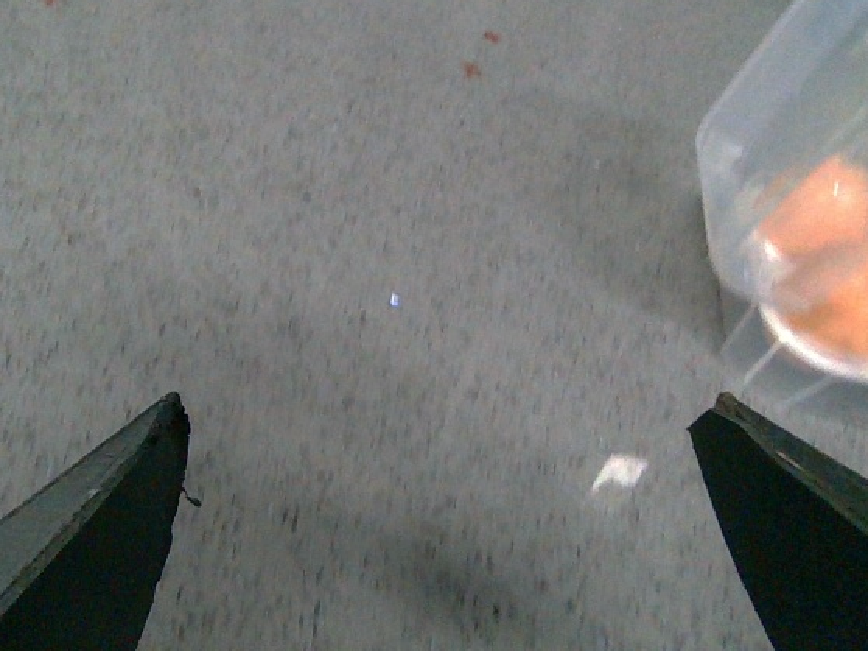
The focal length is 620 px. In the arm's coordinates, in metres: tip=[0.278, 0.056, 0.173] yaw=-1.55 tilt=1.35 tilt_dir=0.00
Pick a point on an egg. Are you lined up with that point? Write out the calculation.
Egg: at (833, 207)
Spot straight below the gripper: (379, 631)
Gap right in the picture ≈ 0.159 m
Gap up in the picture ≈ 0.126 m
Picture right, in the arm's axes = (cos(yaw), sin(yaw)) = (cos(-1.55), sin(-1.55)) = (0.021, -1.000)
Picture up, in the arm's axes = (-sin(yaw), cos(yaw)) = (1.000, 0.021)
Move = gap right × picture right + gap up × picture up = 0.159 × (0.021, -1.000) + 0.126 × (1.000, 0.021) = (0.129, -0.156) m
Goal = tip + move = (0.278, 0.056) + (0.129, -0.156) = (0.407, -0.100) m
Length of the move = √(0.129² + (-0.156)²) = 0.202 m
Lined up (within 0.02 m)? 0.202 ≥ 0.02, so no
